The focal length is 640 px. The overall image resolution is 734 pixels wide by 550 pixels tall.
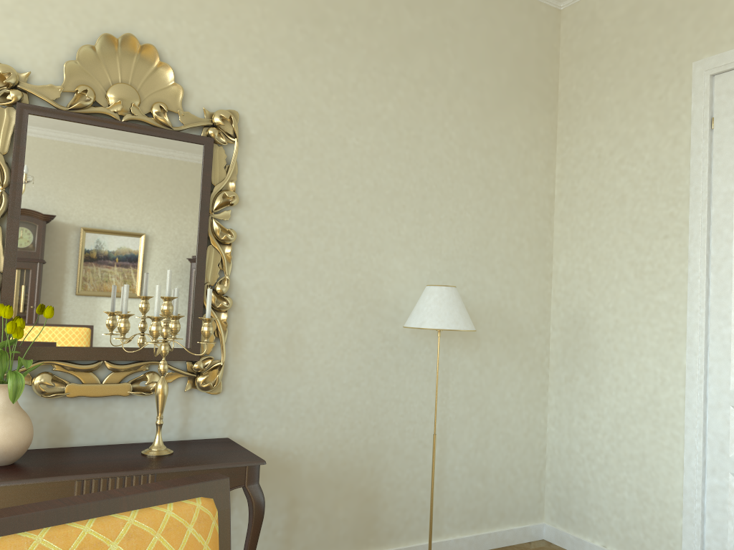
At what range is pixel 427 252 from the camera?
368 cm

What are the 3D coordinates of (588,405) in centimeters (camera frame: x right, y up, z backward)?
(134, -79, -386)

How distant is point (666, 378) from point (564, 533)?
4.00 ft

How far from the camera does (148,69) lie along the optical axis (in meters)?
2.89

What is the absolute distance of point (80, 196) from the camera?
2.70 meters

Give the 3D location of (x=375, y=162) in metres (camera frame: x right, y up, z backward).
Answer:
(0.05, 0.62, -3.51)

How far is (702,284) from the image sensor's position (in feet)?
10.8

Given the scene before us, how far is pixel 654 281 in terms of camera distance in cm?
353

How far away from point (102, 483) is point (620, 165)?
3.20 metres

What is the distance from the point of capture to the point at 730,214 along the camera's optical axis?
126 inches

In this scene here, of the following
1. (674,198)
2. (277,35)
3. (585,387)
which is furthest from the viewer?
(585,387)

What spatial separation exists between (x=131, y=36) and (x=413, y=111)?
5.09 ft

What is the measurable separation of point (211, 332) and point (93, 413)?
0.66 metres

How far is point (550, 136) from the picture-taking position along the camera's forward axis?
4207 mm

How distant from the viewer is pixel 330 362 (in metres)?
3.34

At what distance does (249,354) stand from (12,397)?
43.0 inches

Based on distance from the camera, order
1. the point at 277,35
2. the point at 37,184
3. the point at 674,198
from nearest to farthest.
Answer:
the point at 37,184 → the point at 277,35 → the point at 674,198

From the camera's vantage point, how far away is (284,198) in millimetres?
3229

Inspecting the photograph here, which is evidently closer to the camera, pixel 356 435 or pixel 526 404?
pixel 356 435

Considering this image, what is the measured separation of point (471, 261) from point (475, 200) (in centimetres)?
37

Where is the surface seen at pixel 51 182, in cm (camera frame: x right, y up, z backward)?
(-131, 39, -265)

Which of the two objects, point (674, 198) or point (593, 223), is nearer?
point (674, 198)

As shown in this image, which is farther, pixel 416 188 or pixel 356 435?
pixel 416 188
